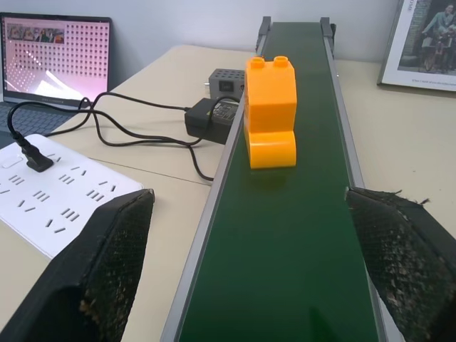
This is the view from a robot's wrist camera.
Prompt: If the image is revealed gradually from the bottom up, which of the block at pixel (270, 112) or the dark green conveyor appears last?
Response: The block.

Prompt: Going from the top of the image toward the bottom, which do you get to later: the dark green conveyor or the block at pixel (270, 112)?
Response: The dark green conveyor.

